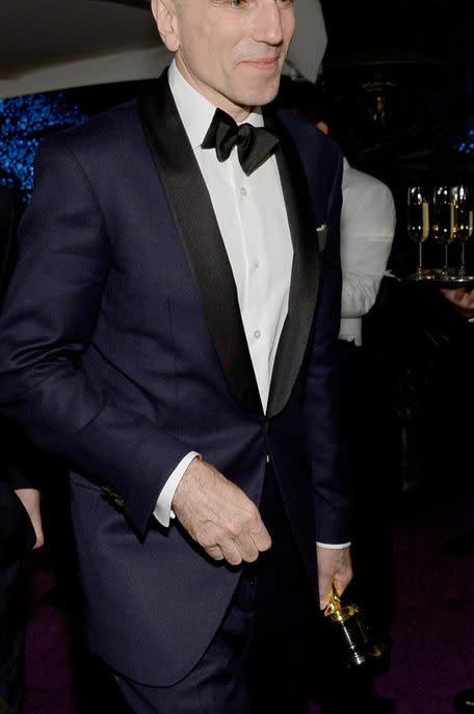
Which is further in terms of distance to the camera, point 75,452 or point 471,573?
point 471,573

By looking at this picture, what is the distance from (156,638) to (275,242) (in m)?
0.75

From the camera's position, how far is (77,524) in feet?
6.76

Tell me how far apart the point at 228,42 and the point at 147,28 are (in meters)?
2.16

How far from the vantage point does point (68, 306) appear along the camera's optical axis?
1.92m

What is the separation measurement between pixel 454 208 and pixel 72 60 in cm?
156

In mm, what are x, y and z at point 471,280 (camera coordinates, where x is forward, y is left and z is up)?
(3594, -725, 236)

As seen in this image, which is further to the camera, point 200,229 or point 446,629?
point 446,629

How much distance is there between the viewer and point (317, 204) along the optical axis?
2.29 m

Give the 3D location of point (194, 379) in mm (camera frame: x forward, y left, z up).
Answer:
(1978, 73, -40)

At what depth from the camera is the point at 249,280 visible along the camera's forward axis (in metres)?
2.07

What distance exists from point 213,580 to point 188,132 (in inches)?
31.7

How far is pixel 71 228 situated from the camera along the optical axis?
1932 mm

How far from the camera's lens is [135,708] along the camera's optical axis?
2001 mm

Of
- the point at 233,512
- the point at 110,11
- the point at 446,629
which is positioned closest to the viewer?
the point at 233,512

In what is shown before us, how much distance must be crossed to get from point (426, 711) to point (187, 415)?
2.21 metres

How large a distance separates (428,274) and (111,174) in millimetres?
2121

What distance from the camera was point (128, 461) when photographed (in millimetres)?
1851

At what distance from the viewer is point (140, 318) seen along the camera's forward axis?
6.45 feet

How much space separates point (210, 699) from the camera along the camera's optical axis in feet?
6.42

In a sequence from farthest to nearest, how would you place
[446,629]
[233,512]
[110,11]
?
[446,629], [110,11], [233,512]

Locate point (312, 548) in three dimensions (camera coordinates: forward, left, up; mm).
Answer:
(2217, -148, -374)

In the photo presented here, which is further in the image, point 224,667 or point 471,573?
point 471,573
